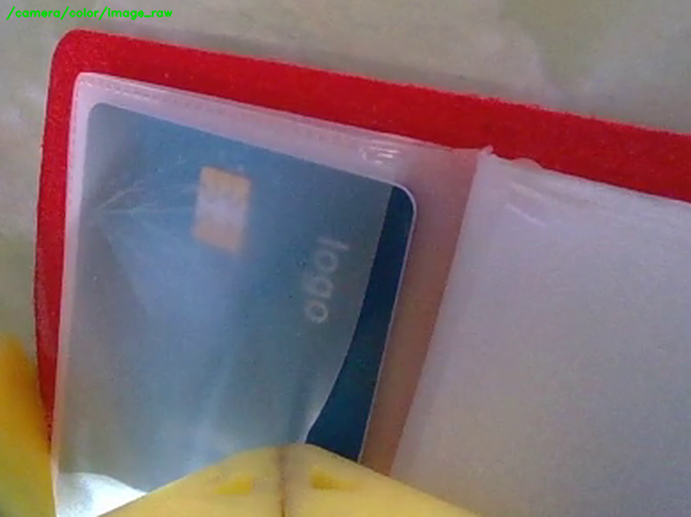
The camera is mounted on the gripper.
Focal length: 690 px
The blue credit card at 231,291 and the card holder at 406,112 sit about 0.037 m from each other.
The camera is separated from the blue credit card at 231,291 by 0.100 m.
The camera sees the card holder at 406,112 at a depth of 0.084 m.
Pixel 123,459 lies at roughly 0.118 m from the camera.
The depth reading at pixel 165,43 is 0.103 m.
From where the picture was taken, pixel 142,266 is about 0.108 m away.
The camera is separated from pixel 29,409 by 0.119 m.
